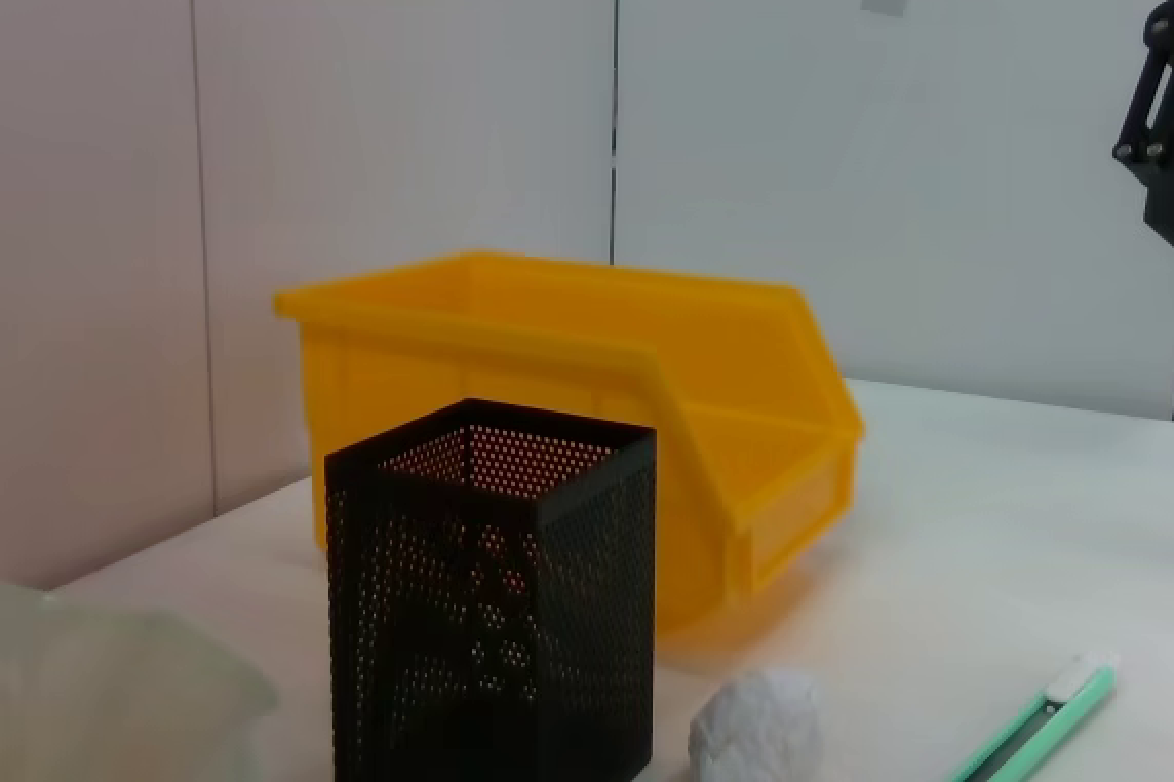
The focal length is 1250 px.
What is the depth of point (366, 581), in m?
0.345
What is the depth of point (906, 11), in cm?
82.7
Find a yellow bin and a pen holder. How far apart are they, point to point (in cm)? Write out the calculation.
Yellow bin: at (719, 362), depth ≈ 56.5 cm
Pen holder: at (489, 524), depth ≈ 32.4 cm
Gap across the image ≈ 8.0 cm
Depth gap = 56.5 − 32.4 = 24.1 cm
Total distance = √(gap across the image² + depth gap²) = √(8.0² + 24.1²) = 25.4 cm
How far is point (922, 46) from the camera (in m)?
0.828
